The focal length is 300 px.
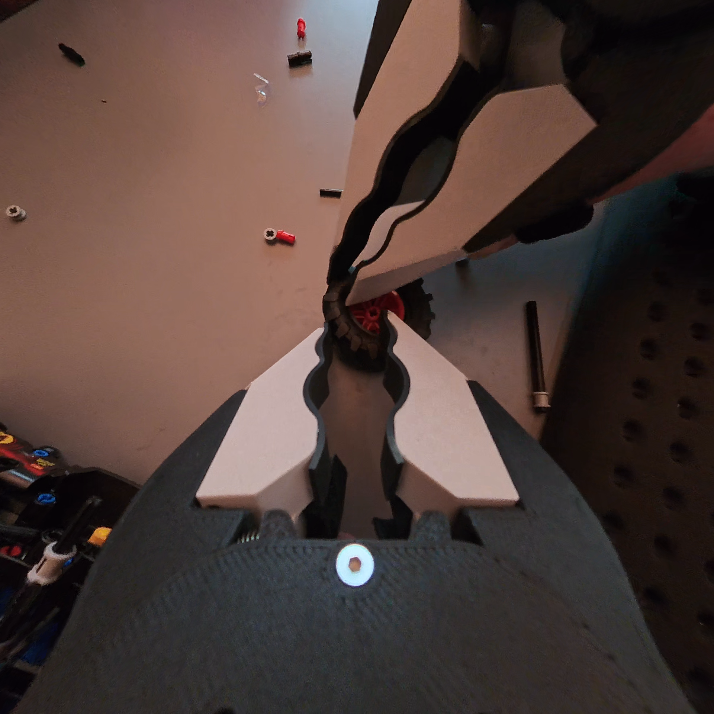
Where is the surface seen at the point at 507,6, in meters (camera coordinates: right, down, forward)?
(0.042, -0.098, 0.084)

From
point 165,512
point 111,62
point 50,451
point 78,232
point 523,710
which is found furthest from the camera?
point 111,62

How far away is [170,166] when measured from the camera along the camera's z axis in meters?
0.18

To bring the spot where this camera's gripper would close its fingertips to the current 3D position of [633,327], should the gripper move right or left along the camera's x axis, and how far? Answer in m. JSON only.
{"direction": "right", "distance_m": 0.141}

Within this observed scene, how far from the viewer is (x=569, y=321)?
0.17 m

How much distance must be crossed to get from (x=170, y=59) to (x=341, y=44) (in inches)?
4.60

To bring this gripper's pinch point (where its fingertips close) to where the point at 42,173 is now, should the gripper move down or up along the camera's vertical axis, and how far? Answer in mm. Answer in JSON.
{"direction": "up", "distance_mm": 95}

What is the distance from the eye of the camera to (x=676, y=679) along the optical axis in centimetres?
12.0

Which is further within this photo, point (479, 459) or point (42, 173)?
point (42, 173)

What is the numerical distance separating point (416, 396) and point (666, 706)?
65 mm

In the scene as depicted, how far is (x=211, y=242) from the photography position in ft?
0.58

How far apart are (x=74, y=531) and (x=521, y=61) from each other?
0.19m

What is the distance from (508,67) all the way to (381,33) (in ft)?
0.13

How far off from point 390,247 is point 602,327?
0.13 meters

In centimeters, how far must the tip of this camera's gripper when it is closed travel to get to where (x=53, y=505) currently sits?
14.6

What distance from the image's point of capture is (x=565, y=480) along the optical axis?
66 mm

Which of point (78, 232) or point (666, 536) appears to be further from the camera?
point (78, 232)

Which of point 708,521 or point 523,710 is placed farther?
point 708,521

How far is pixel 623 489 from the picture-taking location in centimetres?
13.5

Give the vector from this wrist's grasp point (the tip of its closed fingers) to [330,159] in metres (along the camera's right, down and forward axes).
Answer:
(-0.017, -0.110, 0.039)

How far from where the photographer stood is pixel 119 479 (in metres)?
0.13

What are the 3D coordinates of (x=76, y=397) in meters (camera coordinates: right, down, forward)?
(-0.145, 0.021, 0.154)

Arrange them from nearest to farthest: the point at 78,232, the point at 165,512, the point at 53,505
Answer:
the point at 165,512 < the point at 53,505 < the point at 78,232

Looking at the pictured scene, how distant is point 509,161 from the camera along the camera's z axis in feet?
0.27

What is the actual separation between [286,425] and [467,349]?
0.12m

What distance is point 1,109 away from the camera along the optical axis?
0.619 ft

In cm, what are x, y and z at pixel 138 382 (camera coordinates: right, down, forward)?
(-11.5, 1.3, 15.7)
